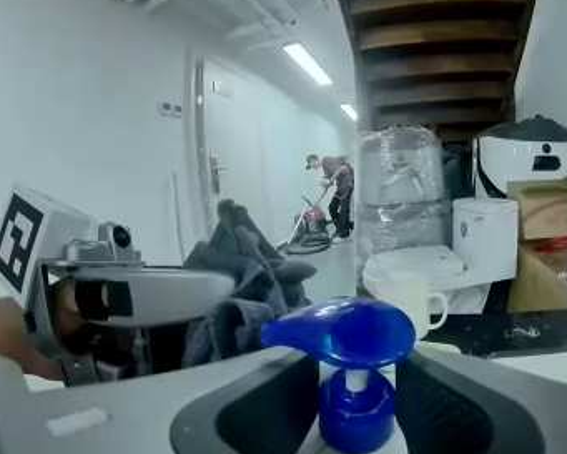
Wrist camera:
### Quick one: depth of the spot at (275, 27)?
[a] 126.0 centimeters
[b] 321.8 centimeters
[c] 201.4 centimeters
[c]

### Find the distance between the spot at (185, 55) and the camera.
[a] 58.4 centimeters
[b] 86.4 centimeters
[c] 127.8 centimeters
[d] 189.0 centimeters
[d]

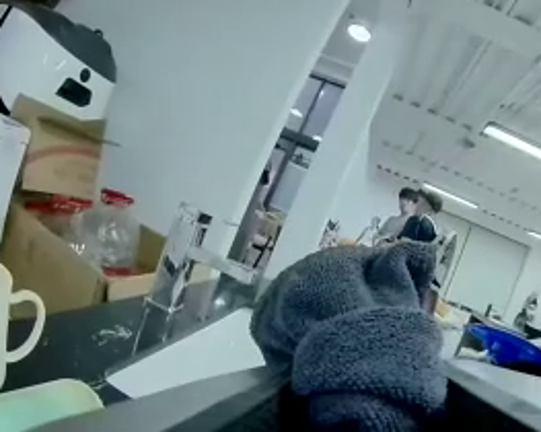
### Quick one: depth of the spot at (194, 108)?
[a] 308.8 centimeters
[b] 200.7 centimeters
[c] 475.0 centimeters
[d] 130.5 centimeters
[d]

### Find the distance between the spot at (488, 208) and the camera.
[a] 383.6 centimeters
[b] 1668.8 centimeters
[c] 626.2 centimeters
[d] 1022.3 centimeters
[a]

